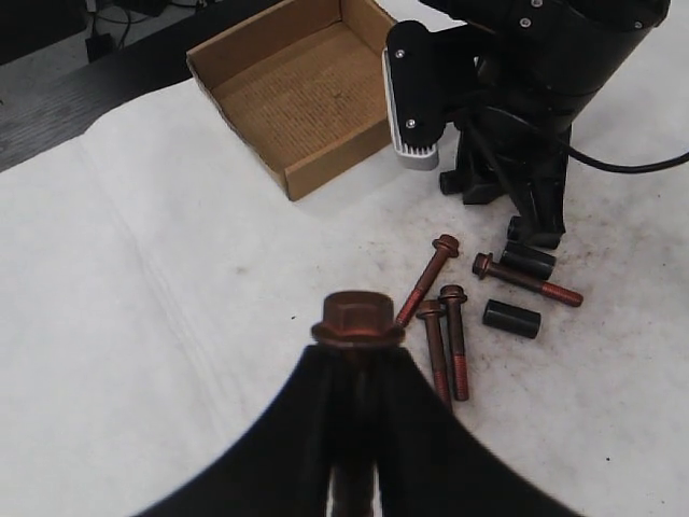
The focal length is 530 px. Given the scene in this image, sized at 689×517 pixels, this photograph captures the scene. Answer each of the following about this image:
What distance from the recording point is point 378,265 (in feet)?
1.258

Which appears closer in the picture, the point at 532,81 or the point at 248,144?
the point at 532,81

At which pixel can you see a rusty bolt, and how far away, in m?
(360, 320), 0.113 m

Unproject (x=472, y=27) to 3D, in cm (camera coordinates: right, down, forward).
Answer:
(6.8, -11.1, 28.6)

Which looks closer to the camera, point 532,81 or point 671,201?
point 532,81

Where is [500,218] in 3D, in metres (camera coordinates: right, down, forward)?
(0.116, -0.013, 0.398)

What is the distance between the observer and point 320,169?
0.399m

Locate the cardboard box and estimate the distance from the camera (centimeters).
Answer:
(323, 166), 39.8 centimeters

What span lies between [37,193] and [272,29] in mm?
238

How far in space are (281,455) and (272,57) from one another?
45.8cm

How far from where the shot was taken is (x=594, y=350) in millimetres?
348

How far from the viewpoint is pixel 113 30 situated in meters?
1.534

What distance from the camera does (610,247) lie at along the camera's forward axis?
38.3cm

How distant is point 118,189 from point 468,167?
0.272 m

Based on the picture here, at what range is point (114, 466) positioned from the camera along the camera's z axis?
325mm

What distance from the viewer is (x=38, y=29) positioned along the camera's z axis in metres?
1.464

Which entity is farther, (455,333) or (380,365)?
(455,333)

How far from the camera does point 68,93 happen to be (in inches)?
18.85

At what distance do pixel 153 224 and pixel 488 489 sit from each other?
380 mm
